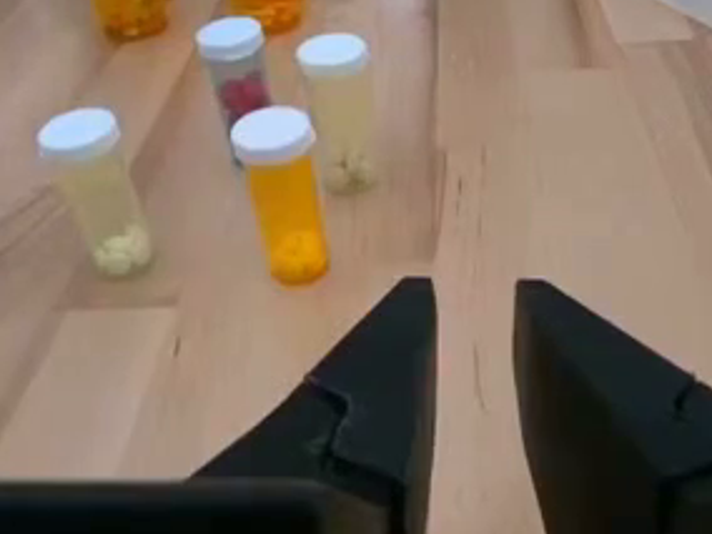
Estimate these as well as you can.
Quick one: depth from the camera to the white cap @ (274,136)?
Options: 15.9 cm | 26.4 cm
26.4 cm
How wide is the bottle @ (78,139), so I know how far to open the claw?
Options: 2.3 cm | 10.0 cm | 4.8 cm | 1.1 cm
2.3 cm
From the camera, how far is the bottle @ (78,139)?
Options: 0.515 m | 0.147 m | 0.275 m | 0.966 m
0.275 m
